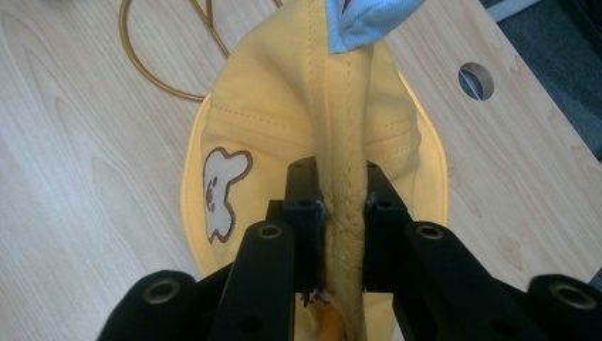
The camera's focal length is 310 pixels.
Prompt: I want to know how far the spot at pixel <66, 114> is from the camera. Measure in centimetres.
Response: 25.7

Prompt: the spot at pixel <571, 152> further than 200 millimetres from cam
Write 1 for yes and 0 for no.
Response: 1

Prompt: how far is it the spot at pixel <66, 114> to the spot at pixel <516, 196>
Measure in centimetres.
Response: 45.2

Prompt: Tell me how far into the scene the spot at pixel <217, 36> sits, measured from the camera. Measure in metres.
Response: 0.302

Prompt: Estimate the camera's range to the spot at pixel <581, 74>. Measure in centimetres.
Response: 128.9

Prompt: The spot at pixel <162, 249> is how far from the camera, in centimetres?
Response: 25.2

